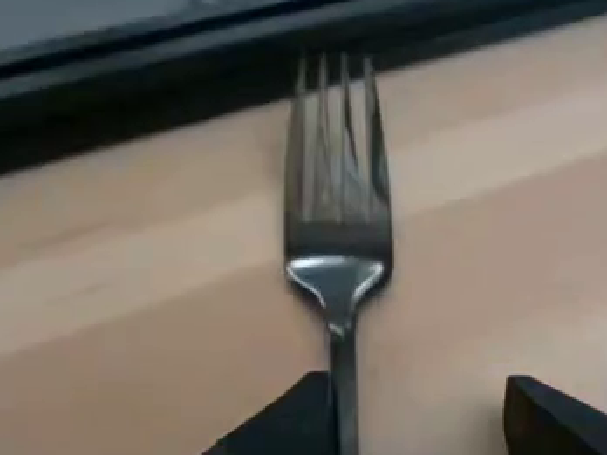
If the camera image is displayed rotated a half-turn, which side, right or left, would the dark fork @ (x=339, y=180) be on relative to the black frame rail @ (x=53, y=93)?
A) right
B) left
B)

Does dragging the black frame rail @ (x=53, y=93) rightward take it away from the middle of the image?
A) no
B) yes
A)

